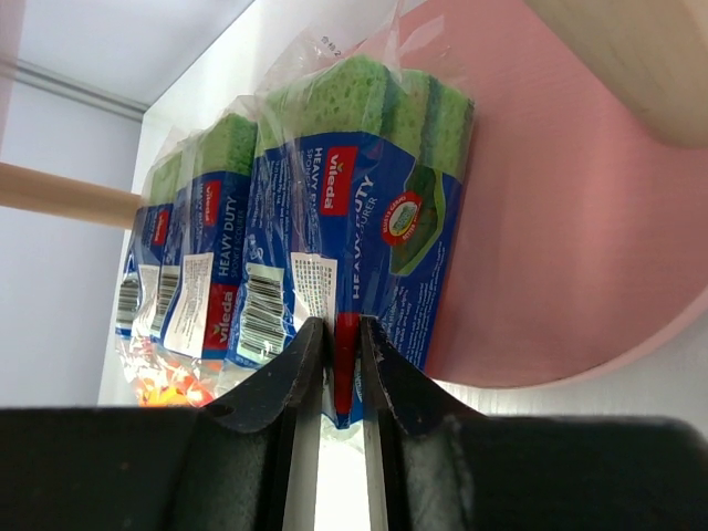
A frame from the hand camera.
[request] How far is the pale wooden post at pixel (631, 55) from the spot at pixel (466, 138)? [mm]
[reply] 87 mm
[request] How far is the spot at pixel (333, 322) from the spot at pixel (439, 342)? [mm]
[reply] 61 mm
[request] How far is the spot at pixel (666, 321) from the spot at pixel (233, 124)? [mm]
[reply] 194 mm
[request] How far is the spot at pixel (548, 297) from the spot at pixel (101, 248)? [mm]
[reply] 855 mm
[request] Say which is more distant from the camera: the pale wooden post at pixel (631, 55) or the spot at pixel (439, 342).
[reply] the spot at pixel (439, 342)
